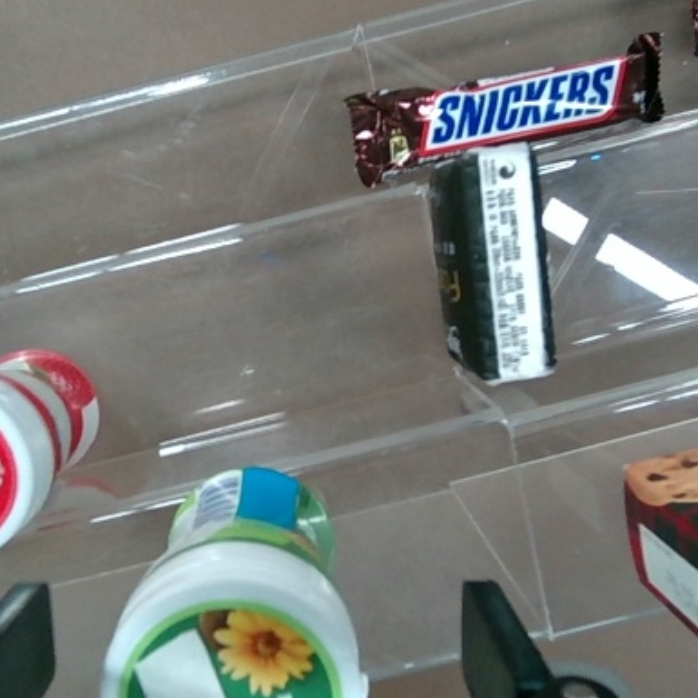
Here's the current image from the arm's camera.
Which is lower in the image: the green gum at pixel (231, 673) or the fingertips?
the green gum at pixel (231, 673)
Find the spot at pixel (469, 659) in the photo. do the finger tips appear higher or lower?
higher
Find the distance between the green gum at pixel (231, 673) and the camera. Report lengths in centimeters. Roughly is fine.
14 cm
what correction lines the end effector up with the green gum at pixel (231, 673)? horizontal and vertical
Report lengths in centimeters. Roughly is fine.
left by 0 cm, then down by 1 cm
